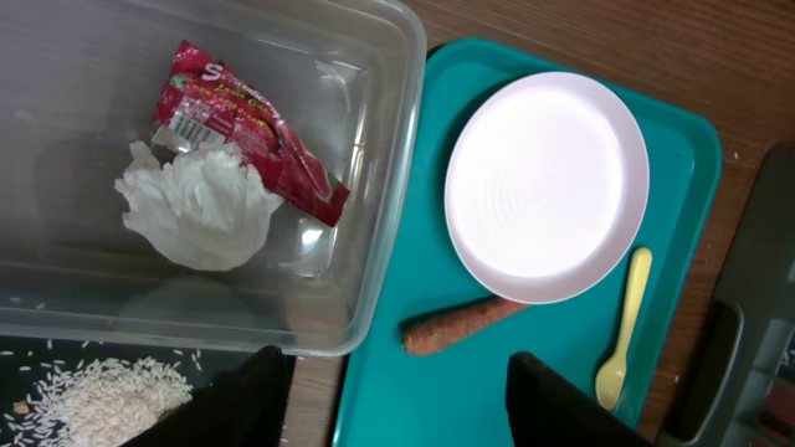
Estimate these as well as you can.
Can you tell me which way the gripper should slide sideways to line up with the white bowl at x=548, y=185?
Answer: right
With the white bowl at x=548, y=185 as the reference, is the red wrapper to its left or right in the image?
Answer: left
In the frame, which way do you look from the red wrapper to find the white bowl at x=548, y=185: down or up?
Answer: down
